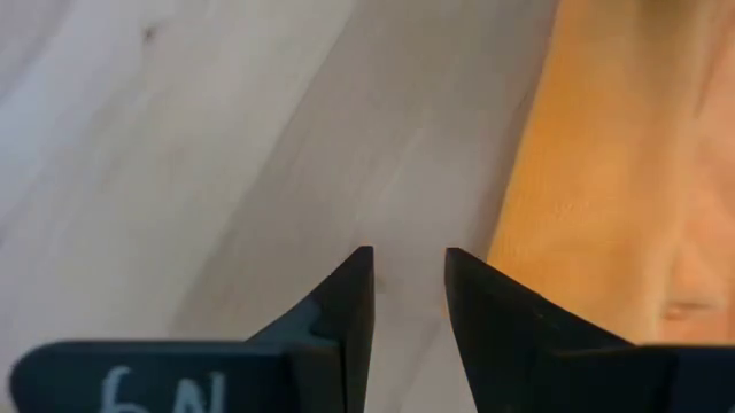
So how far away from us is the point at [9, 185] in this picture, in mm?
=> roughly 127 mm
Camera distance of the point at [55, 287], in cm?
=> roughly 12.7 cm
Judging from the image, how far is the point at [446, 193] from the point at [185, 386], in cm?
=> roughly 12.9 cm
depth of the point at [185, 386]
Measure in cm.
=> roughly 3.7 cm
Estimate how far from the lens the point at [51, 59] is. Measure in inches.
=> roughly 5.3 in
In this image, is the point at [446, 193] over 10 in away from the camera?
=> no
